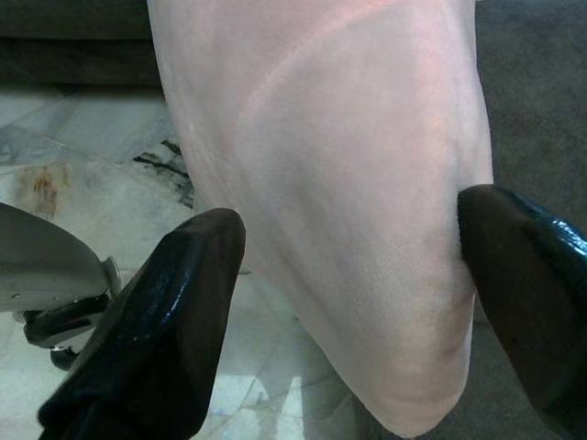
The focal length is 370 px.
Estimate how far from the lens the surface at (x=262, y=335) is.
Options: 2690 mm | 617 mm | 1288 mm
617 mm
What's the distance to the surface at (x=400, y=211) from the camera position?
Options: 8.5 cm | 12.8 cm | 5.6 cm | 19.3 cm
8.5 cm
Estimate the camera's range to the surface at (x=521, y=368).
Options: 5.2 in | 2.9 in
2.9 in
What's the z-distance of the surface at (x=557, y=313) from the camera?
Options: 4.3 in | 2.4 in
2.4 in
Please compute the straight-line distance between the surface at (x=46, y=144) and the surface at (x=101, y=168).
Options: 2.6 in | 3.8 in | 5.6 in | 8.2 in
5.6 in
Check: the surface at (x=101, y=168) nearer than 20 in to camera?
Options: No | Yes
No
